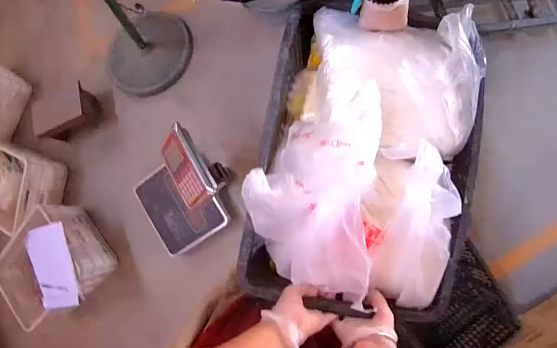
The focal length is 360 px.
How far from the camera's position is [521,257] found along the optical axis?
183.6 cm

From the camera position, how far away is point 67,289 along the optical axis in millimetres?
1153

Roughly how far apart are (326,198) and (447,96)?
10.89 inches

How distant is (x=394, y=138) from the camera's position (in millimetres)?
511

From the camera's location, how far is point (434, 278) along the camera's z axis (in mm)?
487

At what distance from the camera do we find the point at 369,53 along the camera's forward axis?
51.2cm

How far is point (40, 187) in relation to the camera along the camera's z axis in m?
1.356

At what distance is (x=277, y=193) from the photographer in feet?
1.344

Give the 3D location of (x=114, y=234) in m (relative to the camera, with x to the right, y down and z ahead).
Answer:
(-0.728, 0.280, 1.462)

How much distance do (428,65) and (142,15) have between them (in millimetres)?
1443

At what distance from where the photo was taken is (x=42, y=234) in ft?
3.924

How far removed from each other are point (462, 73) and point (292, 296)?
1.387 ft

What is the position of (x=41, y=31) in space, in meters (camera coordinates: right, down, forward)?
(-1.391, -0.807, 1.632)

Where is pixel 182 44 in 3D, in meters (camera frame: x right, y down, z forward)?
(-0.424, -0.569, 1.465)

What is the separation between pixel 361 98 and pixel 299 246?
20.2 centimetres

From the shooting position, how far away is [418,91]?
1.661ft

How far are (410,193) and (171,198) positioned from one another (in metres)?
1.041
